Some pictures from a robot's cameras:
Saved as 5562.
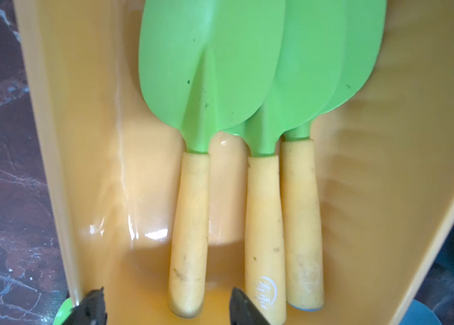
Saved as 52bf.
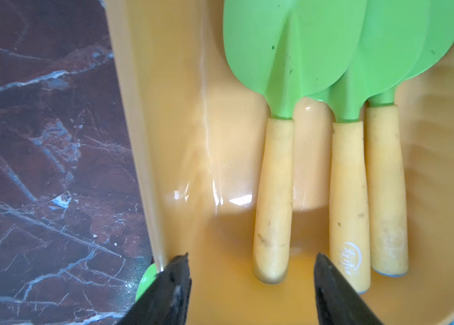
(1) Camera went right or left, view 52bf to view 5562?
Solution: right
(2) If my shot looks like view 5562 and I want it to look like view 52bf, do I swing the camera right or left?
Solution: left
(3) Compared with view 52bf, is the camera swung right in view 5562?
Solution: yes
